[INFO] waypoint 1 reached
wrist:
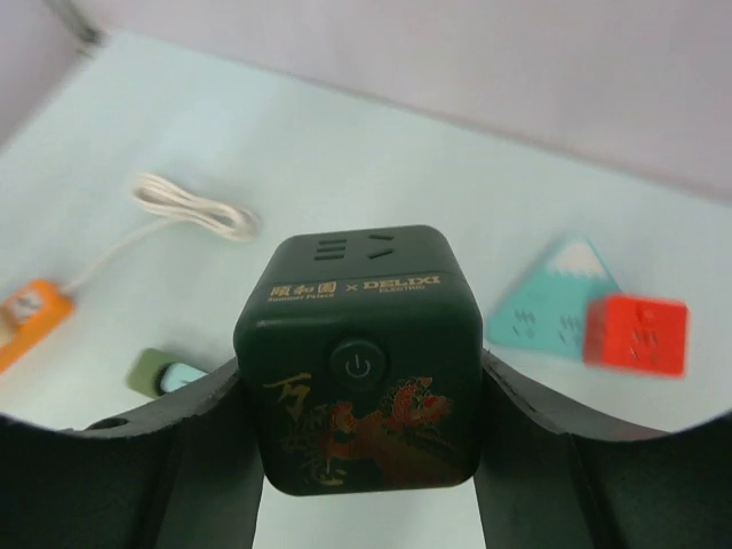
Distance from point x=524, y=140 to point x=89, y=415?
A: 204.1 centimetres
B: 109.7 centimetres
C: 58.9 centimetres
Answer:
C
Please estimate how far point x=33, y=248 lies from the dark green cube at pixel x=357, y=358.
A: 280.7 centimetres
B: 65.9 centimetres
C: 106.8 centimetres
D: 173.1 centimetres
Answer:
B
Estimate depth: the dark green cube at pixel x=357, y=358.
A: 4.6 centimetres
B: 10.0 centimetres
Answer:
B
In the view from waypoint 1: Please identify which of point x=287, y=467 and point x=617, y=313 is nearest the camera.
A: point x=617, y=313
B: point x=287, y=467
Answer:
B
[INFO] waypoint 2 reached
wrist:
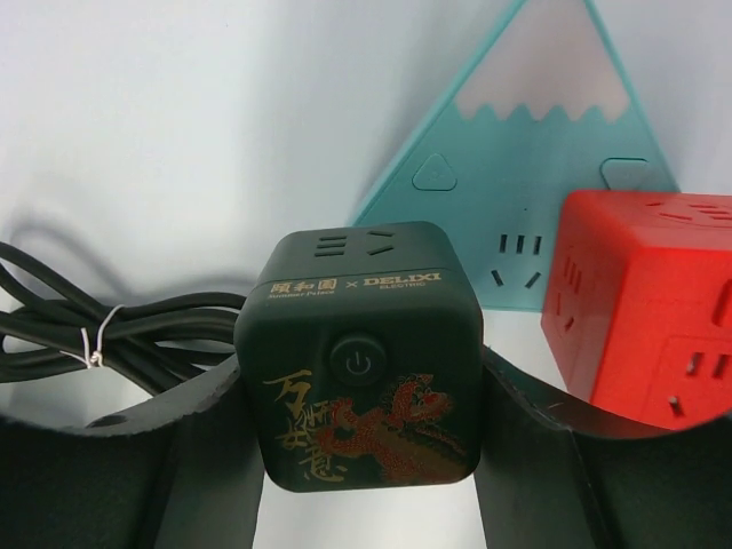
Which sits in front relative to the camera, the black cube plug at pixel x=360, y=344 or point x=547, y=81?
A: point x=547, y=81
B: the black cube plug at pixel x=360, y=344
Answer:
B
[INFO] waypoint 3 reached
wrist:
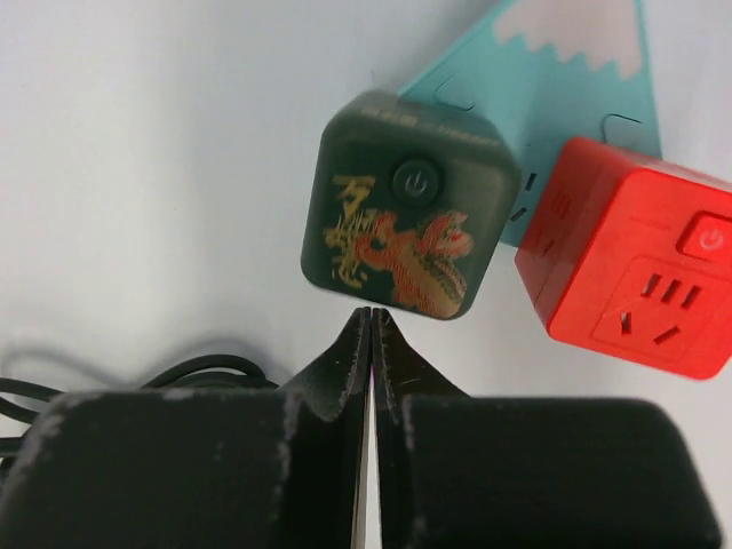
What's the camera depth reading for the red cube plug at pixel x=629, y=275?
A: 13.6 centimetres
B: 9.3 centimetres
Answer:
A
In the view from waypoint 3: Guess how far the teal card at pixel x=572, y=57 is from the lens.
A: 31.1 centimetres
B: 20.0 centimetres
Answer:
B
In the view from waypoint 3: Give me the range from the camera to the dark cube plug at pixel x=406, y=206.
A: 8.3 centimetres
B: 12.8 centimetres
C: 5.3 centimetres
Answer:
B
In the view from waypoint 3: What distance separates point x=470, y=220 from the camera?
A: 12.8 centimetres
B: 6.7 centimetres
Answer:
A
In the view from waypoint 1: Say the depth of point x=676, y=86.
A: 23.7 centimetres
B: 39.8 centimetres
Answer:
B
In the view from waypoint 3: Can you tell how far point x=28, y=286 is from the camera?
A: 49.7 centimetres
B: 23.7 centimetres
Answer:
B
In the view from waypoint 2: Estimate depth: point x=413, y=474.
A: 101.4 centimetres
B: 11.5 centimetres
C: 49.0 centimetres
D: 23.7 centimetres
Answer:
B
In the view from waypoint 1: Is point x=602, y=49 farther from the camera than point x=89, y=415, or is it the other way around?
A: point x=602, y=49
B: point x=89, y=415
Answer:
B
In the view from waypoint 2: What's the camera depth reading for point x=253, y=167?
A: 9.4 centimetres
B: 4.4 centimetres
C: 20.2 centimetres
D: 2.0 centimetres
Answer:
C
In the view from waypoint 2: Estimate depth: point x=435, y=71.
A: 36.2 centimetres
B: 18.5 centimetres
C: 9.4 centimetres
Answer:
B
